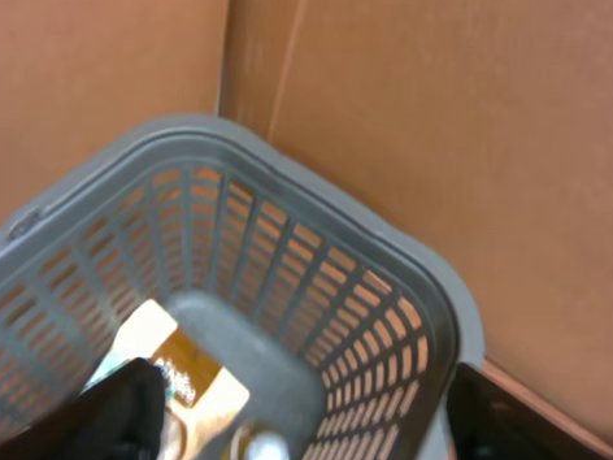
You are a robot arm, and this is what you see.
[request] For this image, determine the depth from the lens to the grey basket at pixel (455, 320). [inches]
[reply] 12
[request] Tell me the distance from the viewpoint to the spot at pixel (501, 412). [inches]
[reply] 3
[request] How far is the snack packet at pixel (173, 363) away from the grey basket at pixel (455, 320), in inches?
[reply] 12
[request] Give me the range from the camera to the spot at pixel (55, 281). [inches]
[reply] 12
